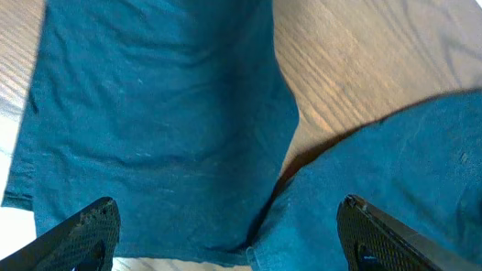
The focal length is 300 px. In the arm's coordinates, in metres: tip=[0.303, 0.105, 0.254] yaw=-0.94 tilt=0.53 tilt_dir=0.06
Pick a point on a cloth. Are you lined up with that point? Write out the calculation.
Cloth: pixel (158, 124)
Going straight down, the gripper lands at: (159, 131)
Gap right in the image: about 0.000 m
Gap up in the image: about 0.009 m
Image right, in the arm's axes = (cos(yaw), sin(yaw)) = (cos(-0.94), sin(-0.94)) = (0.590, -0.808)
Image up, in the arm's axes = (-sin(yaw), cos(yaw)) = (0.808, 0.590)
Move = gap right * image right + gap up * image up = 0.000 * (0.590, -0.808) + 0.009 * (0.808, 0.590) = (0.007, 0.005) m
New position = tip + move = (0.303, 0.105) + (0.007, 0.005) = (0.310, 0.110) m
Distance to move = sqrt(0.007^2 + 0.005^2) = 0.009 m
Lined up (within 0.02 m)? 0.009 < 0.02, so yes
